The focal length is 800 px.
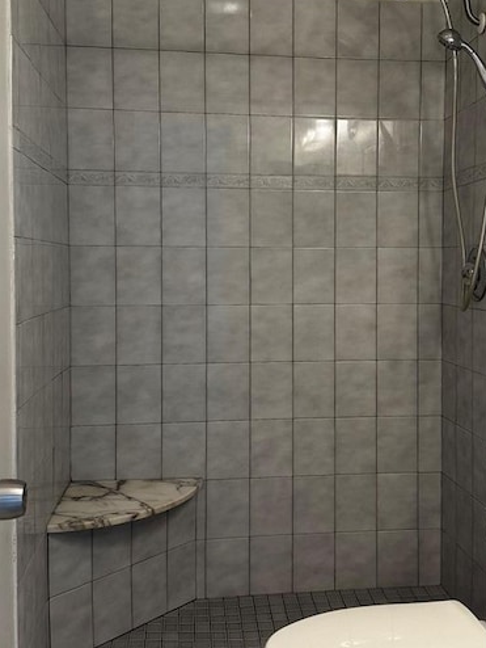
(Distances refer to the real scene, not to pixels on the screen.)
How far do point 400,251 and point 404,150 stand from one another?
0.37 m

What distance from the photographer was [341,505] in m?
2.97

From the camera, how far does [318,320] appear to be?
2.90 metres

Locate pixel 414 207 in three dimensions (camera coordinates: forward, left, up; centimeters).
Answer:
(289, -63, 43)

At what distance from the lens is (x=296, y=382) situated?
2.91 meters

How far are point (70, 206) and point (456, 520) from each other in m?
1.73

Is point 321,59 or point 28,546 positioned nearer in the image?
point 28,546

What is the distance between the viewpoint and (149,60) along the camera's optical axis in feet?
9.06

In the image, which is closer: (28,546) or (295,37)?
(28,546)

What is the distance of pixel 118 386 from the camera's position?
2.86 meters

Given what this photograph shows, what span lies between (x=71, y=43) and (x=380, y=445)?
70.9 inches

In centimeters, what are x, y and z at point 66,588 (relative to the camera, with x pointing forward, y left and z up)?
(246, 53, -79)

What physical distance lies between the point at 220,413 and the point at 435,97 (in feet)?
4.58

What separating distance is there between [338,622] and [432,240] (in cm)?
156

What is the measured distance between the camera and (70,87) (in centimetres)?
274

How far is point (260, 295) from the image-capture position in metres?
2.87

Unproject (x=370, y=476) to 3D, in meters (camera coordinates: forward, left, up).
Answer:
(2.97, -0.47, -0.56)

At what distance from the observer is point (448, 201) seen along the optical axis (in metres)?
2.83

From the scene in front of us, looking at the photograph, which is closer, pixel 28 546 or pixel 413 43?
pixel 28 546

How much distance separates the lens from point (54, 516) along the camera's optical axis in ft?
8.16

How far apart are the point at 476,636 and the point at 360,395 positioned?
132cm
